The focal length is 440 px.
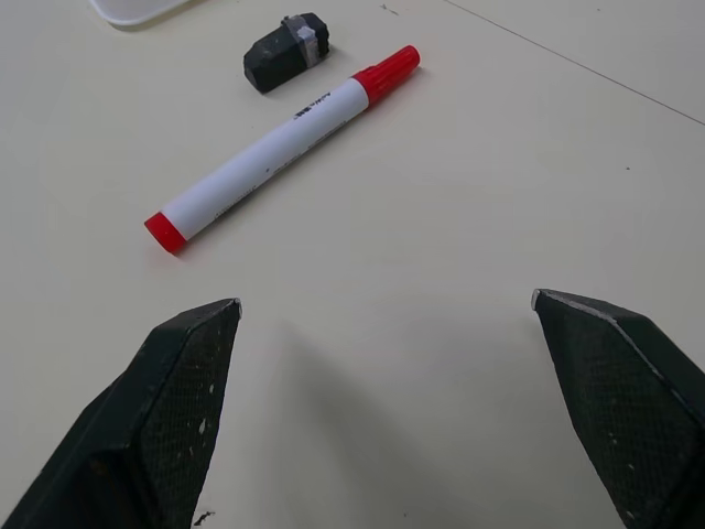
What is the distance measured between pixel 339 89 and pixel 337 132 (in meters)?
0.017

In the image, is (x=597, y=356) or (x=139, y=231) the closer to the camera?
(x=597, y=356)

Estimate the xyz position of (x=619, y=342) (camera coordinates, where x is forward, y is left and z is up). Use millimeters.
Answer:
(70, -45, -13)

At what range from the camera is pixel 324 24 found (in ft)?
0.611

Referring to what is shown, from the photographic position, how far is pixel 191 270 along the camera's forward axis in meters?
0.149

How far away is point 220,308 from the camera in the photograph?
0.301 ft

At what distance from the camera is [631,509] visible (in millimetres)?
68

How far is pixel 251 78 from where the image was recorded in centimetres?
18.4

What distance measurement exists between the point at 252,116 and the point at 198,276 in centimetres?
7.5

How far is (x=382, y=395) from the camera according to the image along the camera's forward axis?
11.8 cm

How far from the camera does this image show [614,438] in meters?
0.071

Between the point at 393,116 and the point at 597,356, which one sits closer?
the point at 597,356

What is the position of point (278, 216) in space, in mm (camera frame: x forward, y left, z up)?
(158, 25, 17)

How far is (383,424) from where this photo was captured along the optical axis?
114mm

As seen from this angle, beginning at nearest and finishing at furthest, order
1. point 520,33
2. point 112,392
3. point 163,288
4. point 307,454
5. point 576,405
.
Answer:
point 112,392
point 576,405
point 307,454
point 163,288
point 520,33

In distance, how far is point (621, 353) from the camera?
70mm

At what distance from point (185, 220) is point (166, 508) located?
0.102 metres

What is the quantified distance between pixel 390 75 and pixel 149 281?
12.5 centimetres

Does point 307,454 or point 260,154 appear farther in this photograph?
point 260,154

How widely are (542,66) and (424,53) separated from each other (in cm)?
5.2

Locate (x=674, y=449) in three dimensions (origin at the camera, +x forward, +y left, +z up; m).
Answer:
(0.059, -0.045, -0.025)

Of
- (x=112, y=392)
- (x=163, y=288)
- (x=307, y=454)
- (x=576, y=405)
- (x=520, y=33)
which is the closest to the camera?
(x=112, y=392)

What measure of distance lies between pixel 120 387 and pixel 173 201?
0.325ft
